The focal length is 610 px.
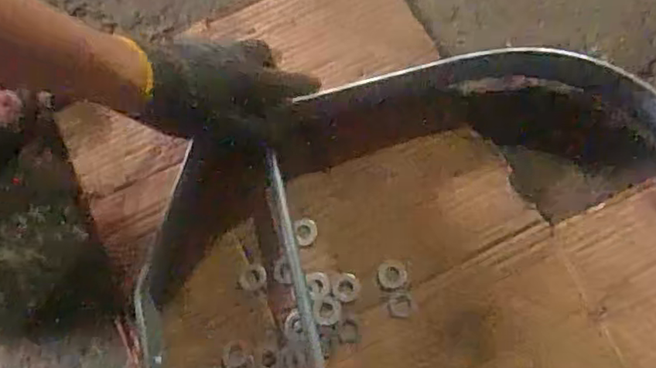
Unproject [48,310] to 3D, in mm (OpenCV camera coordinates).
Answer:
(-263, 119, 573)

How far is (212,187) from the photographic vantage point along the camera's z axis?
556mm

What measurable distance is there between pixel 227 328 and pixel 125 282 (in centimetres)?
11.0

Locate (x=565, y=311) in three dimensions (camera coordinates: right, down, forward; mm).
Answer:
(206, 111, 529)

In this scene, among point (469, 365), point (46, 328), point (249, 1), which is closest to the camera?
point (469, 365)

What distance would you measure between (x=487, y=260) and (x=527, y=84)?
183mm

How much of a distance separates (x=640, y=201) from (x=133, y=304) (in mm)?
476

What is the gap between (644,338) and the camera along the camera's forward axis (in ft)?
1.703

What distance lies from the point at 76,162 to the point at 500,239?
0.412m

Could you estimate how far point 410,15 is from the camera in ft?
2.044

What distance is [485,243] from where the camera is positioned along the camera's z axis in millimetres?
548

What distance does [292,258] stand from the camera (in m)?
0.543

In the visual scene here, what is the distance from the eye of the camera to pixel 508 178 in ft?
1.846

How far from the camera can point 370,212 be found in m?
0.562

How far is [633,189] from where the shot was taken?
563mm

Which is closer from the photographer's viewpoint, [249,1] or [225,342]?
[225,342]

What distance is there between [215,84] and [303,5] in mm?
171

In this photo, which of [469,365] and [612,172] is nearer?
[469,365]

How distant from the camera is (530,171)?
1.854 feet

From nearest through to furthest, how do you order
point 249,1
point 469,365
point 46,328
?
point 469,365 < point 46,328 < point 249,1

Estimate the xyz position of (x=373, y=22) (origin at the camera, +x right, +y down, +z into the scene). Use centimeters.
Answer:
(4.6, -16.6, 62.5)

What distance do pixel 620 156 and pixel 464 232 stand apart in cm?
17.0
